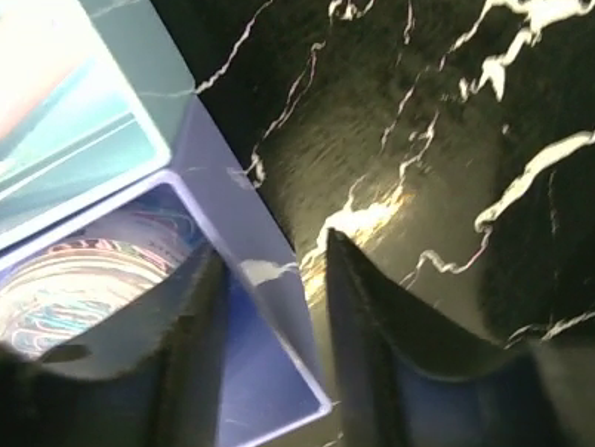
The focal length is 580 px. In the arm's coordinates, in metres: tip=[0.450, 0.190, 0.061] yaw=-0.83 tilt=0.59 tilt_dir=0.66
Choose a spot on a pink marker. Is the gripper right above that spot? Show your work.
Pink marker: pixel (14, 65)
Going straight down, the gripper lands at: (270, 183)
Error right in the picture ≈ -0.073 m
Error up in the picture ≈ 0.043 m
Picture right, in the arm's axes = (cos(yaw), sin(yaw)) = (cos(-0.83), sin(-0.83)) = (0.675, -0.738)
Picture up, in the arm's axes = (-sin(yaw), cos(yaw)) = (0.738, 0.675)
Move = error right * picture right + error up * picture up = -0.073 * (0.675, -0.738) + 0.043 * (0.738, 0.675) = (-0.018, 0.083) m
Target = tip + move = (0.450, 0.190) + (-0.018, 0.083) = (0.432, 0.273) m
Length of the move = sqrt((-0.018)^2 + 0.083^2) = 0.085 m
Lined up (within 0.02 m)? 0.085 >= 0.02, so no
